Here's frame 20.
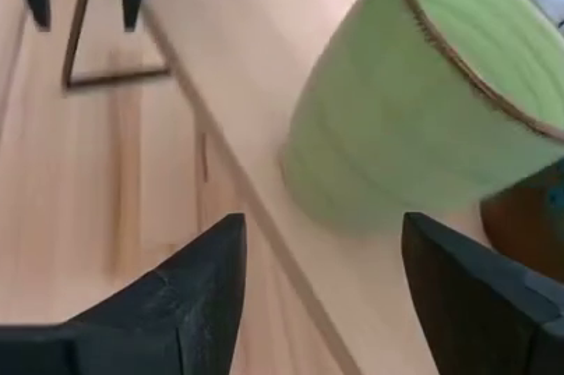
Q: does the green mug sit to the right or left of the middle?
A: right
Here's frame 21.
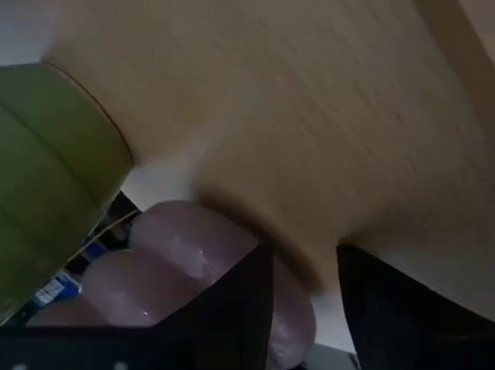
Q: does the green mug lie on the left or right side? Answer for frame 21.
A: left
